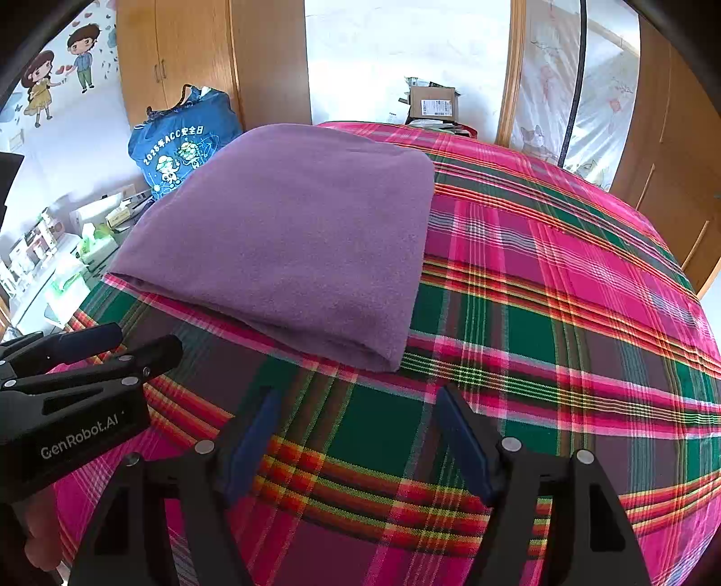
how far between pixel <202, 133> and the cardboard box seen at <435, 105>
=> 35.7 in
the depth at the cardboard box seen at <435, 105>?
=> 34.4 in
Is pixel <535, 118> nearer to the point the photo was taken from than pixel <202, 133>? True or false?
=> false
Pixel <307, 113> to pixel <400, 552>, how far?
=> 62.6 in
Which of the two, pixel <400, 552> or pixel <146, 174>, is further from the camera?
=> pixel <146, 174>
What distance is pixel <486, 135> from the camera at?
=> 39.1 in
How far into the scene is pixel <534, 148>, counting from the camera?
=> 43.7 in
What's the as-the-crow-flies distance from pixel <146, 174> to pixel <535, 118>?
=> 67.7 in
